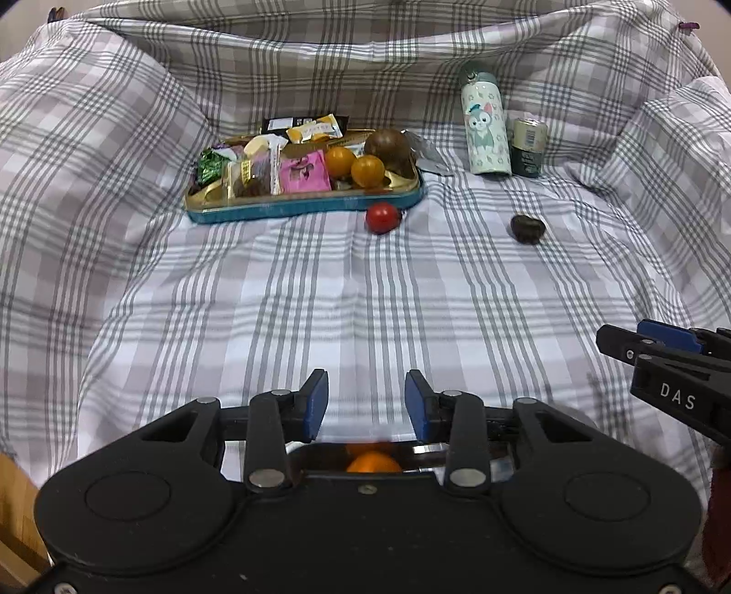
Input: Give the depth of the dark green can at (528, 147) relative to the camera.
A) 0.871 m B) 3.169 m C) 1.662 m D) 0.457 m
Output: D)
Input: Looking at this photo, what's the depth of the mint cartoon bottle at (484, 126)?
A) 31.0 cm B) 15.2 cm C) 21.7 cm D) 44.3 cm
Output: D)
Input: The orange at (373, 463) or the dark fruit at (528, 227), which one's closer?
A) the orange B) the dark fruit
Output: A)
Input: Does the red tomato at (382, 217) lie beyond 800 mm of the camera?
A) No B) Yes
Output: A)
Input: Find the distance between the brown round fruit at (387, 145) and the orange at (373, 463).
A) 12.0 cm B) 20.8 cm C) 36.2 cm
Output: C)
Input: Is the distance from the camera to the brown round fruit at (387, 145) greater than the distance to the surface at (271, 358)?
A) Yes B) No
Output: A)
